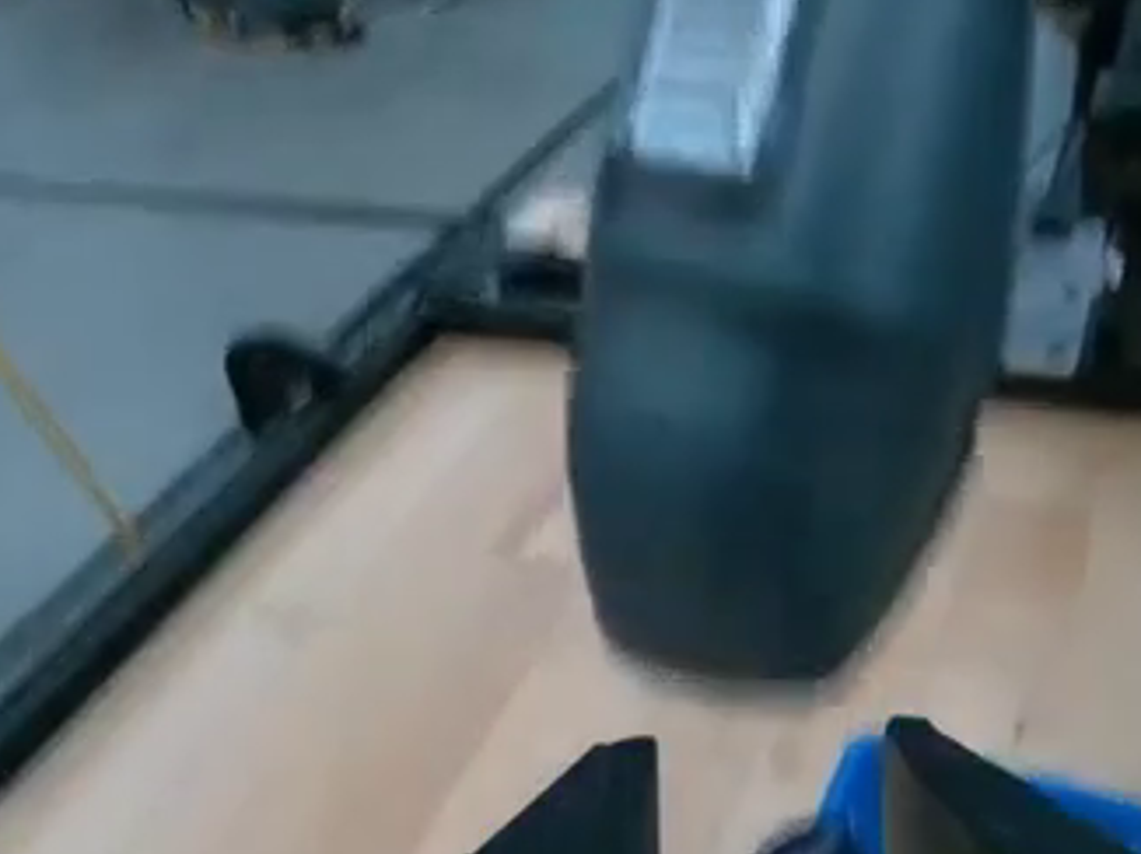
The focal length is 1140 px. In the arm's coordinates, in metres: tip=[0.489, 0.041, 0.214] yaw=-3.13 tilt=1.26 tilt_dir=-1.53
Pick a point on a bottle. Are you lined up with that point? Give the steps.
Bottle: pixel (775, 309)
Going straight down, the gripper lands: below the picture
Offset right in the picture ~ 0.003 m
Offset up in the picture ~ 0.021 m
Picture right, in the arm's axes = (cos(yaw), sin(yaw)) = (cos(-3.13), sin(-3.13)) = (-1.000, -0.012)
Picture up, in the arm's axes = (-sin(yaw), cos(yaw)) = (0.012, -1.000)
Move = offset right * picture right + offset up * picture up = 0.003 * (-1.000, -0.012) + 0.021 * (0.012, -1.000) = (-0.003, -0.021) m
Target = tip + move = (0.489, 0.041) + (-0.003, -0.021) = (0.486, 0.020) m
Distance to move = sqrt((-0.003)**2 + (-0.021)**2) = 0.021 m
Lined up (within 0.02 m)? 0.021 >= 0.02, so no
